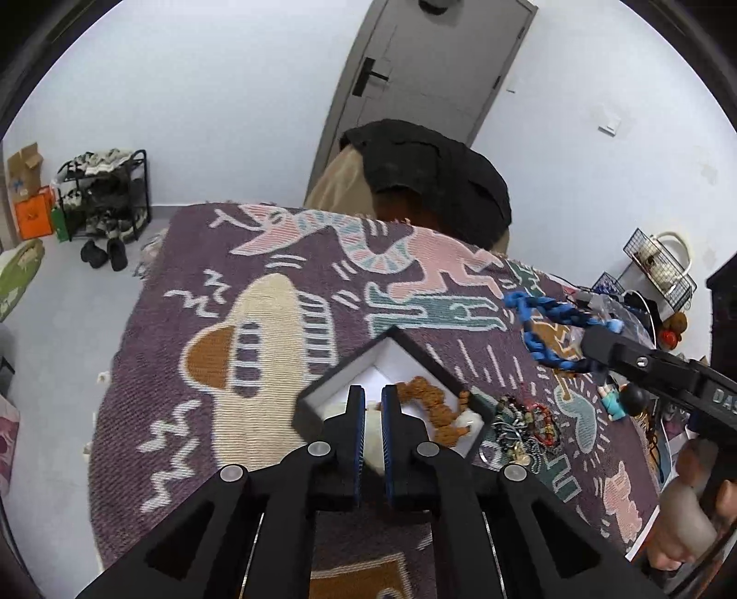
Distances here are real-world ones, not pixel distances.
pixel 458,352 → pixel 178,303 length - 31.5 cm.
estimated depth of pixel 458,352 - 32.6 cm.
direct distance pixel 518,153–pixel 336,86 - 101.1 cm.
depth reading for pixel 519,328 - 40.8 cm.
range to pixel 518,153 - 113.6 cm.
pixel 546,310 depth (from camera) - 16.3 cm.
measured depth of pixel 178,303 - 23.6 cm.
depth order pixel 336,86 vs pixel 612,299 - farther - Pixel 336,86.
